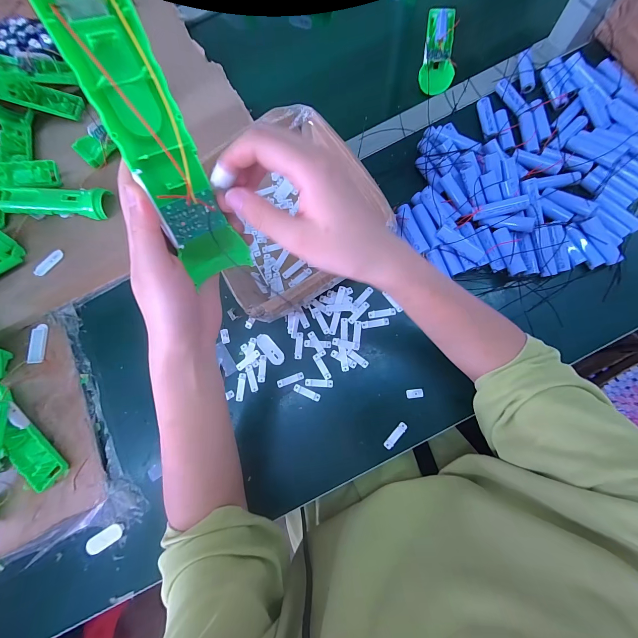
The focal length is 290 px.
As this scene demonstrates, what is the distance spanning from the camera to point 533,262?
380 mm

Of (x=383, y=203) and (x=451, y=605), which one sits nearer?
(x=451, y=605)

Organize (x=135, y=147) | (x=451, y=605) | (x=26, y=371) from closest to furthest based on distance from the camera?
(x=135, y=147) < (x=451, y=605) < (x=26, y=371)

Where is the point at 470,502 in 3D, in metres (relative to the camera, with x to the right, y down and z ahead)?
(0.144, 0.173, 0.276)

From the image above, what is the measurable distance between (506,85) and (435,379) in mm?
457

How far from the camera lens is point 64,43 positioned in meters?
0.14

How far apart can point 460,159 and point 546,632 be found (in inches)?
18.15

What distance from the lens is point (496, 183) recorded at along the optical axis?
0.39 m

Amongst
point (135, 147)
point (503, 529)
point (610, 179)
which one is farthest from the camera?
point (610, 179)

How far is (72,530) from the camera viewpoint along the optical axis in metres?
0.39

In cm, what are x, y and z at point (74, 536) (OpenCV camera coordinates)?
(-31.6, 28.1, 38.4)

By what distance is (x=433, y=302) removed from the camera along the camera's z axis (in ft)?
0.75

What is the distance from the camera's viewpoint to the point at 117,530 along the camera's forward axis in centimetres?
37.9

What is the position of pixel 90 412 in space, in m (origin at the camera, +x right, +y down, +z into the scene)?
(-0.318, 0.130, 0.412)

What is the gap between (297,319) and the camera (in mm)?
411

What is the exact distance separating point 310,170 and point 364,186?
0.707ft

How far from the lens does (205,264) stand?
0.23 m

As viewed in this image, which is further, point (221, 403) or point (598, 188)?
point (598, 188)

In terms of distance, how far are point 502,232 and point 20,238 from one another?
29.26 inches

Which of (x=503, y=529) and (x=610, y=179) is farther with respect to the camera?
(x=610, y=179)

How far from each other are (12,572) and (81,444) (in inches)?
6.96

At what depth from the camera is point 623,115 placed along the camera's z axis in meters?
0.39

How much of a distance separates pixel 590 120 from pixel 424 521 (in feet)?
1.93
